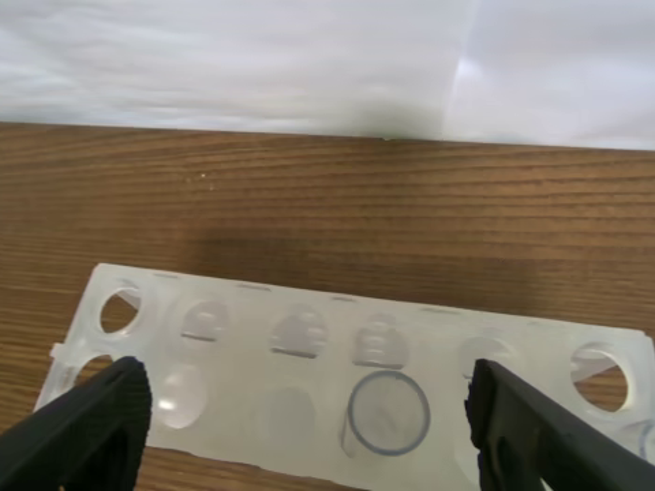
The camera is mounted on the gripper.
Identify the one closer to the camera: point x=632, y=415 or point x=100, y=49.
point x=632, y=415

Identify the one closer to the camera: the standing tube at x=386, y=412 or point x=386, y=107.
standing tube at x=386, y=412

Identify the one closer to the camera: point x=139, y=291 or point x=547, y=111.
point x=139, y=291

